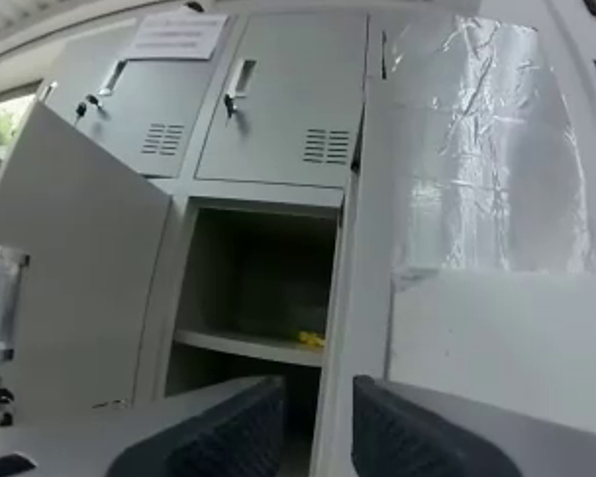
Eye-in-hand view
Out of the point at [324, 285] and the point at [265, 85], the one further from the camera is the point at [324, 285].
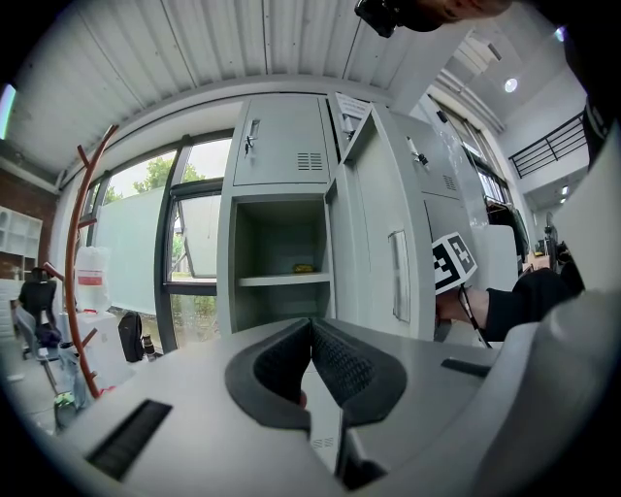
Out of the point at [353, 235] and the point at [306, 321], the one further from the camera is the point at [353, 235].
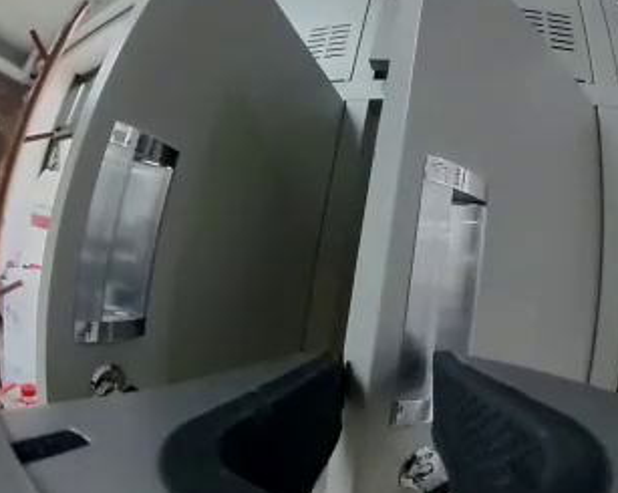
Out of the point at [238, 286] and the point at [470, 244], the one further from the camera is the point at [238, 286].
